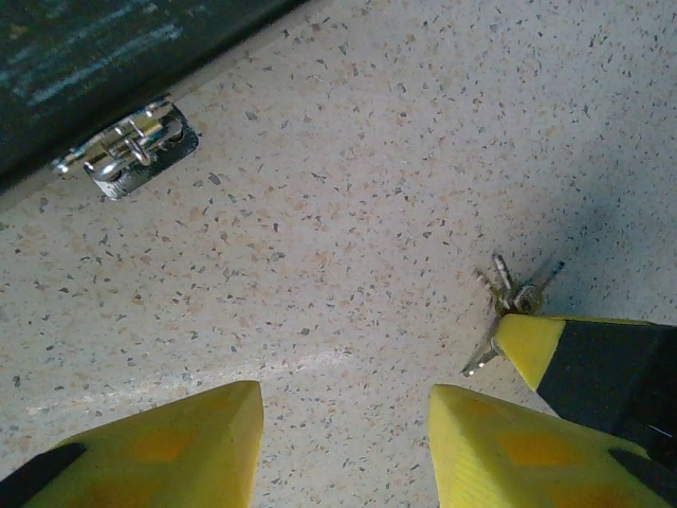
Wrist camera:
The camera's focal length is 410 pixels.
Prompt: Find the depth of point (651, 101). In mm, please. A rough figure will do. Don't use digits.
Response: Two hundred twenty-nine millimetres.

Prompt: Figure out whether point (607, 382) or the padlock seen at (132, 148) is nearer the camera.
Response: The padlock seen at (132, 148).

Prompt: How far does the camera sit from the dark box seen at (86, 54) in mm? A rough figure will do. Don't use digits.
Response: Fifty-eight millimetres.

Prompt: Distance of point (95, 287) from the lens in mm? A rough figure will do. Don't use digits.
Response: One hundred forty-four millimetres.

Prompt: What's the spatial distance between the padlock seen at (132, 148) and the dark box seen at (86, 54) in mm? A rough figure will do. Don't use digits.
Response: Twenty-nine millimetres.

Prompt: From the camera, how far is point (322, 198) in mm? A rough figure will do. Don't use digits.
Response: One hundred sixty-eight millimetres.

